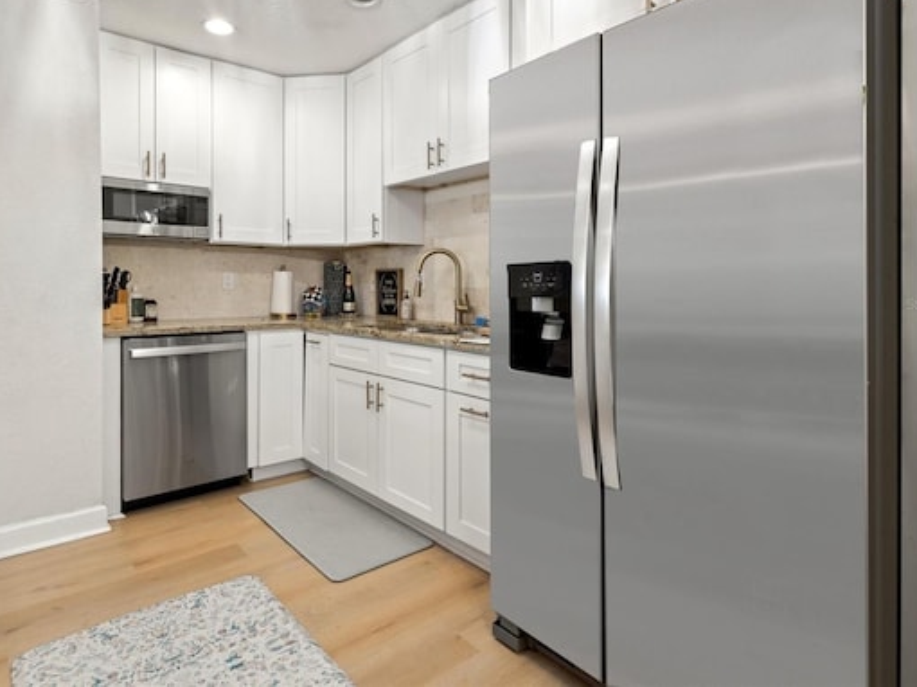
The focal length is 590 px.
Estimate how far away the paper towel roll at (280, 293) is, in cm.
391.8
